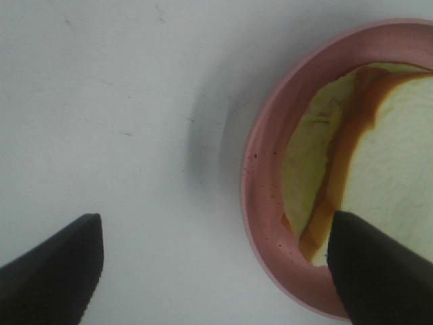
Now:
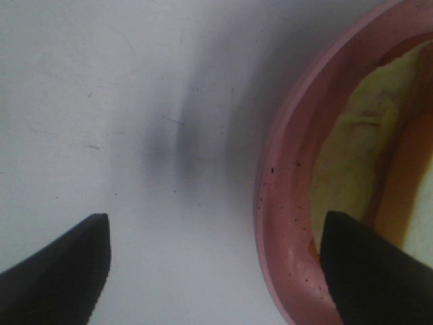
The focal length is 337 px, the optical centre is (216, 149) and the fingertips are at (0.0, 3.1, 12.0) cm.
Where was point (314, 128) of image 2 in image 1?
[285, 124]
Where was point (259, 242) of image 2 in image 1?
[243, 211]
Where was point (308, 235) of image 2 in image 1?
[281, 209]
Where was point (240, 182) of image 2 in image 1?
[232, 166]
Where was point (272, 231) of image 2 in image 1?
[255, 204]
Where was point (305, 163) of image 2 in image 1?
[279, 152]
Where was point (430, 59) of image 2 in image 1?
[363, 77]
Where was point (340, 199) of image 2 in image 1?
[303, 176]
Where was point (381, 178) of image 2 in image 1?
[330, 159]
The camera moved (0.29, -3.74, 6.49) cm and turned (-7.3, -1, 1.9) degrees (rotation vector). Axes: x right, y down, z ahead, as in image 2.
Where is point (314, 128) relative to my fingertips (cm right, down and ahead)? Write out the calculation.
In image 1: (285, 124)
Lens distortion: small
Corrected for the turn = (285, 124) rotated by (7.3, 1, -1.9) degrees = (291, 78)
Disparity in y = 78 - 128 = -50 px
Pixels from centre = 78 - 149 = -71 px
Depth = (focal length * move down - pixels from centre * move ahead) / disparity = (337 * (-3.74) - (-71) * 6.49) / (-50) = (-1260.38 - (-460.79)) / (-50) = -799.59 / (-50) = 16.0 cm
Right of the camera = (x - centre x) * depth / focal length = (314 - 216) * 16.0 / 337 = 4.7 cm
Down from the camera = (y - centre y) * depth / focal length = (128 - 149) * 16.0 / 337 = -1.0 cm
From the fingertips = (right, down, depth) - fingertips = (4.7, -1.0, 16.0) - (0.0, 3.1, 12.0) = (4.7, -4.1, 4.0) cm
Is that point where the fingertips would close? no
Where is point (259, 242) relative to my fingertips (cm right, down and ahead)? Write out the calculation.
In image 1: (243, 211)
Lens distortion: small
Corrected for the turn = (243, 211) rotated by (7.3, 1, -1.9) degrees = (250, 166)
Disparity in y = 166 - 242 = -76 px
Pixels from centre = 166 - 149 = 17 px
Depth = (focal length * move down - pixels from centre * move ahead) / disparity = (337 * (-3.74) - 17 * 6.49) / (-76) = (-1260.38 - 110.33) / (-76) = -1370.71 / (-76) = 18.0 cm
Right of the camera = (x - centre x) * depth / focal length = (259 - 216) * 18.0 / 337 = 2.3 cm
Down from the camera = (y - centre y) * depth / focal length = (242 - 149) * 18.0 / 337 = 5.0 cm
From the fingertips = (right, down, depth) - fingertips = (2.3, 5.0, 18.0) - (0.0, 3.1, 12.0) = (2.3, 1.9, 6.0) cm
Is that point where the fingertips would close? no
